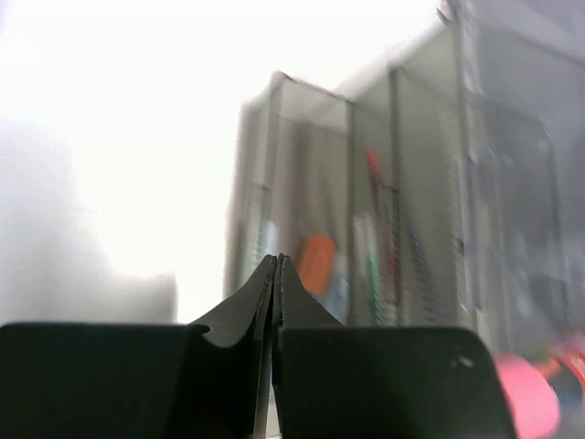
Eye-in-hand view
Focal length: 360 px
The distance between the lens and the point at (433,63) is 202 millimetres.
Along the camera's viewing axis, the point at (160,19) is 280 millimetres out.
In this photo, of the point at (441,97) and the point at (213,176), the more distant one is the point at (213,176).
